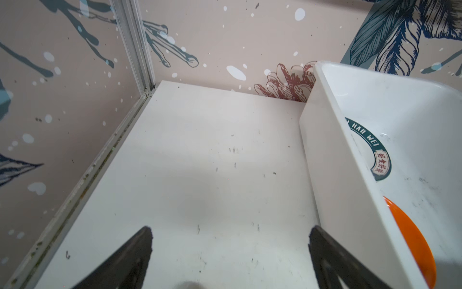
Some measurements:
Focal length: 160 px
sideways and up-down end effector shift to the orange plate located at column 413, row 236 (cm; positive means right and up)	[+30.0, -16.0]
